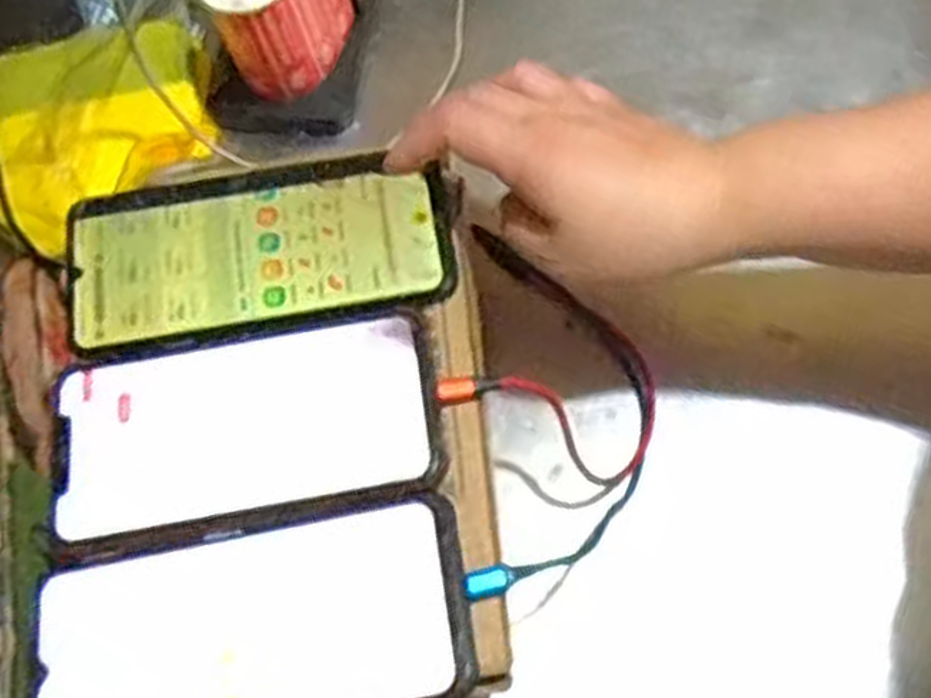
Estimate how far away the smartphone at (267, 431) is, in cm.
46.1
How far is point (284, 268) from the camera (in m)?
0.489
